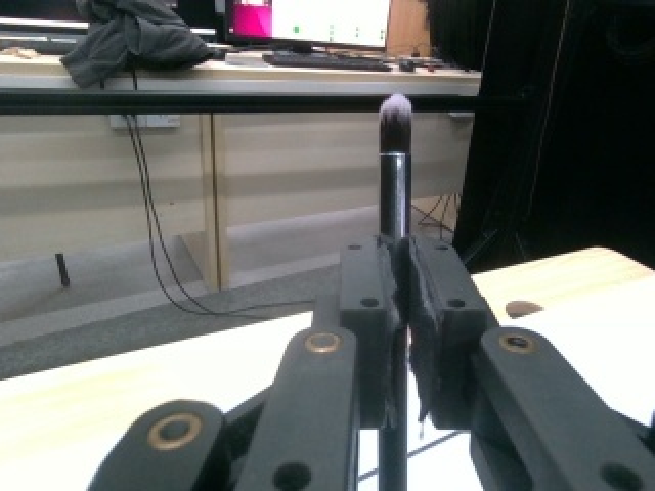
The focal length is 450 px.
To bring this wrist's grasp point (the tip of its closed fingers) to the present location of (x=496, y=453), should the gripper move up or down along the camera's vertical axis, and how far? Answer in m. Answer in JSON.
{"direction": "down", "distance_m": 0.026}

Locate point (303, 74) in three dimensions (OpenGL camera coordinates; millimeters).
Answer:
(-71, 533, -1390)

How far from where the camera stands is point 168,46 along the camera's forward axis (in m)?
1.129

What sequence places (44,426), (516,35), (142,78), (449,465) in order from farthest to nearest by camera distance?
(516,35)
(142,78)
(44,426)
(449,465)

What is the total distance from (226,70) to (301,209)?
22.67 inches

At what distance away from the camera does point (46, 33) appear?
4.486 feet

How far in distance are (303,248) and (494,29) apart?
43.29 inches

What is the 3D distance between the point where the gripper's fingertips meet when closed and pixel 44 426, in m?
0.302

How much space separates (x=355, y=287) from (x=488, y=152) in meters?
1.460

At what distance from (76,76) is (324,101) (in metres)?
0.578

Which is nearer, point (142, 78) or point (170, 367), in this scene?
point (170, 367)

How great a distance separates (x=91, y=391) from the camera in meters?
0.333

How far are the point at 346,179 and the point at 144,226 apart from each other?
2.434ft

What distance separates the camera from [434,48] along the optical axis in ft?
7.262

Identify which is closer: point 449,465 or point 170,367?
point 449,465

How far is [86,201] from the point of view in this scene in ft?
4.144

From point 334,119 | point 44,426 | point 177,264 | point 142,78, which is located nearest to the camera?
point 44,426

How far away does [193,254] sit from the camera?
5.577 ft

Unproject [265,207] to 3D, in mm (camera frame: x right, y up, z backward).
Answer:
(-217, 133, -1584)

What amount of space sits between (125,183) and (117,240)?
18.1 cm

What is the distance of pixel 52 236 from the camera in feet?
4.119

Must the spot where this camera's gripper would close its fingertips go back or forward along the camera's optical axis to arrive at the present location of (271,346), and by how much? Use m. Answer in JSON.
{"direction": "forward", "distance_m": 0.279}

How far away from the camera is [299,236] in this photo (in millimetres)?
2007

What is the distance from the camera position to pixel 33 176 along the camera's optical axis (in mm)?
1173

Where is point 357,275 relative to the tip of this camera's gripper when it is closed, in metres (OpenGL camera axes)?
(-0.010, 0.001, 0.023)

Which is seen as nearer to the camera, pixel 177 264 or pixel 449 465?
pixel 449 465

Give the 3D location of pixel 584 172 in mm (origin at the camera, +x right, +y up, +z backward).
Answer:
(830, 234, -1382)
